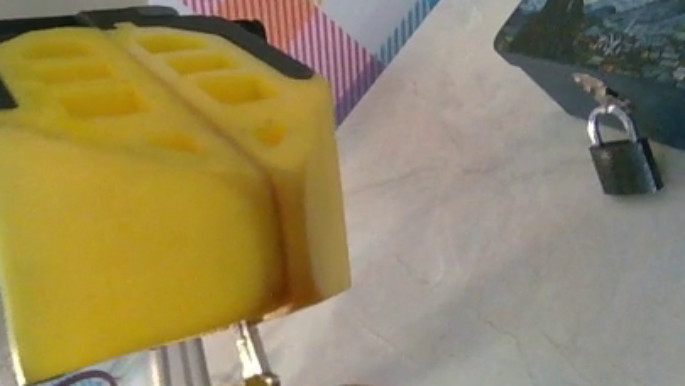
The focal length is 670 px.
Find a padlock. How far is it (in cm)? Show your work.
Position in the image: (626, 168)
Endpoints: (605, 103), (635, 193)
Apparent size = √((635 - 605)² + (193 - 103)²) = 95 px
Real size ≈ 5.0 cm
Depth = focal length · real size / apparent size = 670 · 5.0 / 95 = 35.3 cm
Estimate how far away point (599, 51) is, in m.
0.33
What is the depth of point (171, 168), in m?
0.07
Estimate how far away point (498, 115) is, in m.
0.50
